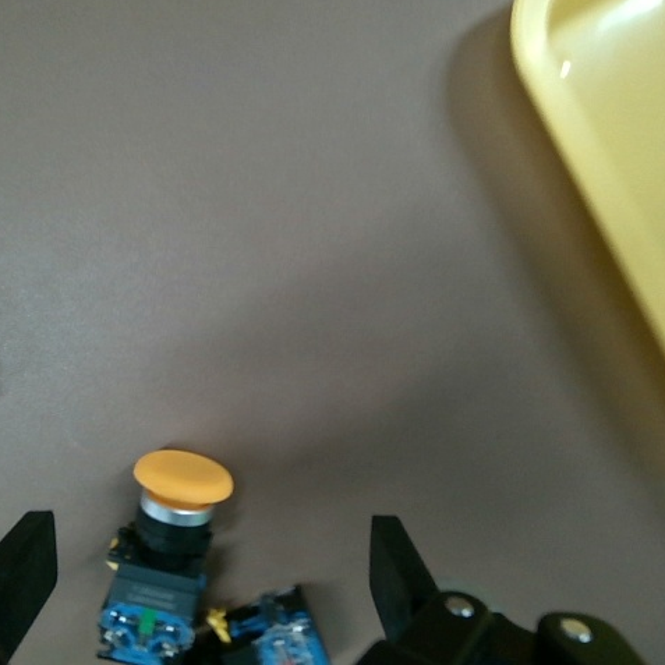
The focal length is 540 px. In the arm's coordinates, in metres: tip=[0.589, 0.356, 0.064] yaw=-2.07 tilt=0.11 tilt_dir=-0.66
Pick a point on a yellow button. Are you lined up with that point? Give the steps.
Yellow button: at (187, 480)
Going straight down, the gripper lands at: (223, 488)
Error right in the picture ≈ -0.014 m
Error up in the picture ≈ 0.004 m
Picture right, in the arm's axes = (cos(yaw), sin(yaw)) = (cos(-2.07), sin(-2.07)) = (-0.479, -0.878)
Picture up, in the arm's axes = (-sin(yaw), cos(yaw)) = (0.878, -0.479)
Move = error right × picture right + error up × picture up = -0.014 × (-0.479, -0.878) + 0.004 × (0.878, -0.479) = (0.010, 0.010) m
New position = tip + move = (0.589, 0.356) + (0.010, 0.010) = (0.599, 0.366) m
Distance to move = √(0.010² + 0.010²) = 0.014 m
Lined up (within 0.02 m)? 0.014 < 0.02, so yes
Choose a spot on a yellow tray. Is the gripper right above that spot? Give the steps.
Yellow tray: at (605, 62)
Going straight down, the gripper lands at: (223, 488)
Error right in the picture ≈ 0.166 m
Error up in the picture ≈ 0.172 m
Picture right, in the arm's axes = (cos(yaw), sin(yaw)) = (cos(-2.07), sin(-2.07)) = (-0.479, -0.878)
Picture up, in the arm's axes = (-sin(yaw), cos(yaw)) = (0.878, -0.479)
Move = error right × picture right + error up × picture up = 0.166 × (-0.479, -0.878) + 0.172 × (0.878, -0.479) = (0.072, -0.228) m
New position = tip + move = (0.589, 0.356) + (0.072, -0.228) = (0.661, 0.128) m
Distance to move = √(0.072² + (-0.228)²) = 0.239 m
Lined up (within 0.02 m)? 0.239 ≥ 0.02, so no
